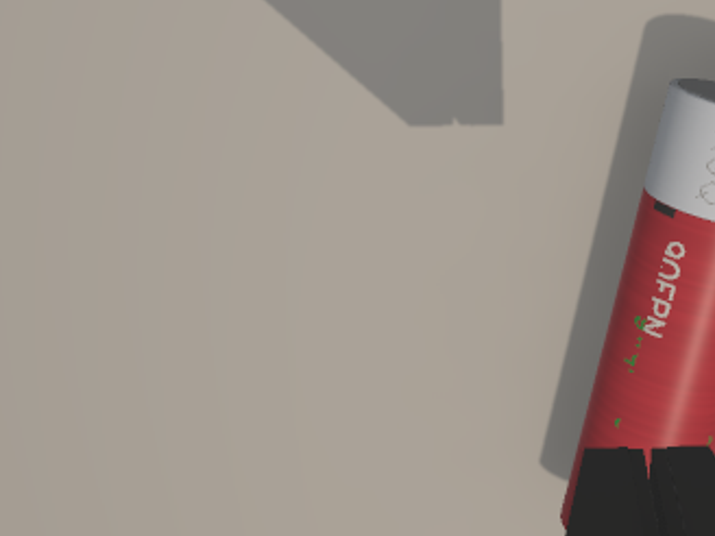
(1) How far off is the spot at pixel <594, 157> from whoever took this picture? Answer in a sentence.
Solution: The spot at pixel <594, 157> has a depth from the camera of 180 mm.
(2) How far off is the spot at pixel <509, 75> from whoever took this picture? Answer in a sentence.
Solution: The spot at pixel <509, 75> has a depth from the camera of 178 mm.
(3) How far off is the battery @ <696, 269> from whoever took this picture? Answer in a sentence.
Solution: The battery @ <696, 269> has a depth from the camera of 162 mm.
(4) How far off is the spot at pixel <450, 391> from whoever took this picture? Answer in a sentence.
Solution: The spot at pixel <450, 391> has a depth from the camera of 195 mm.
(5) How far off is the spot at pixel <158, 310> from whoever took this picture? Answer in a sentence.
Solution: The spot at pixel <158, 310> has a depth from the camera of 197 mm.
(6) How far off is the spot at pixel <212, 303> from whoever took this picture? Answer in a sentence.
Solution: The spot at pixel <212, 303> has a depth from the camera of 195 mm.
